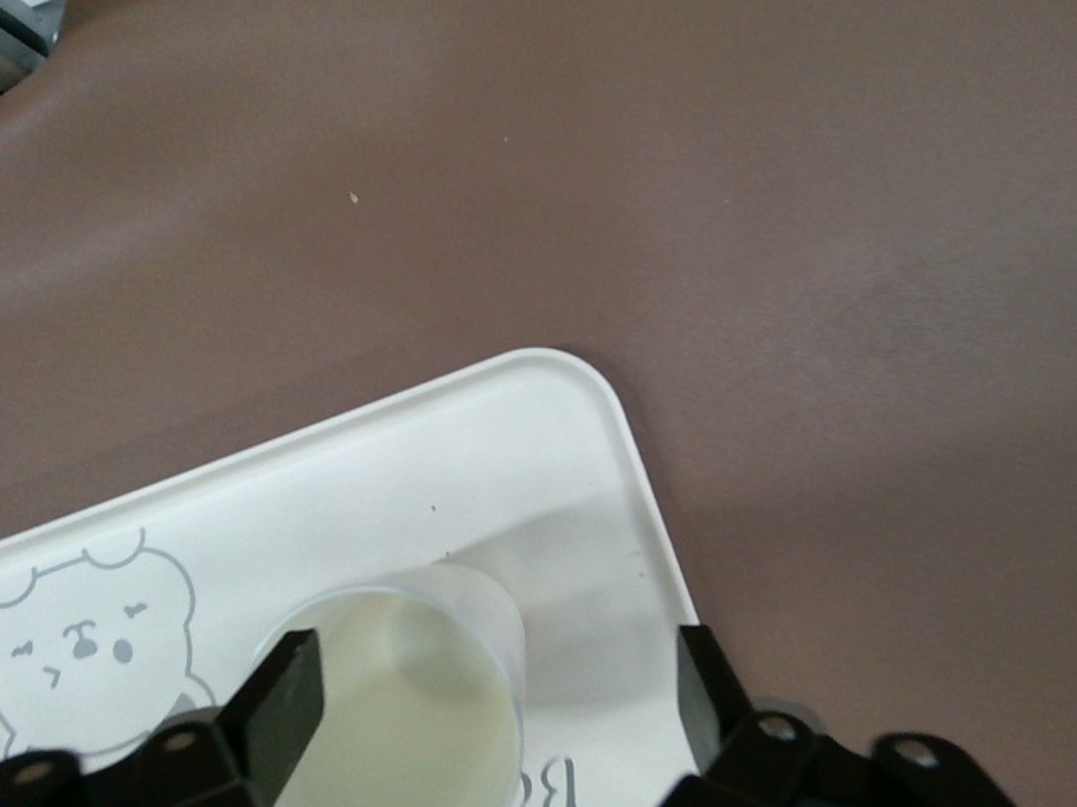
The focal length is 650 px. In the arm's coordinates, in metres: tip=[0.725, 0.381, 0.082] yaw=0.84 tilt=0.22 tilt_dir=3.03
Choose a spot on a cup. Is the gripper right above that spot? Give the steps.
Cup: pixel (421, 727)
Where the gripper would land: (540, 578)
Offset right in the picture ~ -0.040 m
Offset up in the picture ~ -0.048 m
Picture right, in the arm's axes = (cos(yaw), sin(yaw)) = (cos(0.84), sin(0.84)) = (0.667, 0.745)
Picture up, in the arm's axes = (-sin(yaw), cos(yaw)) = (-0.745, 0.667)
Move = offset right * picture right + offset up * picture up = -0.040 * (0.667, 0.745) + (-0.048) * (-0.745, 0.667) = (0.009, -0.062) m
Target = tip + move = (0.725, 0.381) + (0.009, -0.062) = (0.734, 0.319) m
Length of the move = sqrt(0.009**2 + (-0.062)**2) = 0.063 m
Lined up (within 0.02 m)? 0.063 >= 0.02, so no
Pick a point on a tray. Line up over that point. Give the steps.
Tray: pixel (140, 601)
Where the gripper would land: (540, 578)
Offset right in the picture ~ -0.166 m
Offset up in the picture ~ -0.012 m
Picture right, in the arm's axes = (cos(yaw), sin(yaw)) = (cos(0.84), sin(0.84)) = (0.667, 0.745)
Picture up, in the arm's axes = (-sin(yaw), cos(yaw)) = (-0.745, 0.667)
Move = offset right * picture right + offset up * picture up = -0.166 * (0.667, 0.745) + (-0.012) * (-0.745, 0.667) = (-0.102, -0.132) m
Target = tip + move = (0.725, 0.381) + (-0.102, -0.132) = (0.623, 0.249) m
Length of the move = sqrt((-0.102)**2 + (-0.132)**2) = 0.167 m
Lined up already (within 0.02 m)? 0.167 >= 0.02, so no
